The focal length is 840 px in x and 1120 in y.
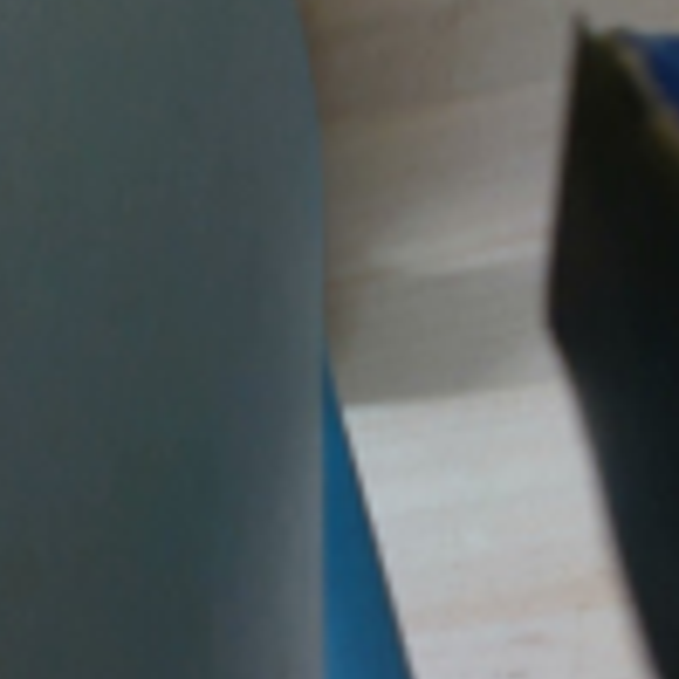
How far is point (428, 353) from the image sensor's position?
0.394ft

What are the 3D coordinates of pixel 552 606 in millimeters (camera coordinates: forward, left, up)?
(141, -35, -33)

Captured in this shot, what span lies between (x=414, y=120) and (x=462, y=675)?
7.5 centimetres

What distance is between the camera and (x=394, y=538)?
0.133m

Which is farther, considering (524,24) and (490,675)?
(490,675)

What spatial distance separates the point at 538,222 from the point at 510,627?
2.17 inches

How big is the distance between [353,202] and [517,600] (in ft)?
0.198

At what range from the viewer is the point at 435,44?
0.349 ft

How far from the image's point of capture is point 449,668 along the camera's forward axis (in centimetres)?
14.5

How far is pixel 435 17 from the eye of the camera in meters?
0.105

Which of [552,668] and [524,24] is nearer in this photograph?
[524,24]

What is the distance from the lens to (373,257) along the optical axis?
114 mm

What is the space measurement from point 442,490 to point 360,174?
41 mm

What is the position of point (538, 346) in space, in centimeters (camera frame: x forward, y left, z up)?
(12.1, -2.8, -0.1)

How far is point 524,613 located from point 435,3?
7.7 cm

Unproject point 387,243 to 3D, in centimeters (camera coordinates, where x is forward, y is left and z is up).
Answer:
(11.4, -0.6, 1.0)

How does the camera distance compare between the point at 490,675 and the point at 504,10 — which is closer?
the point at 504,10

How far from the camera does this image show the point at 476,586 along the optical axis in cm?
13.8

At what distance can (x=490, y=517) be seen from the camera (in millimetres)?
132

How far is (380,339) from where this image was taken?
0.391 ft
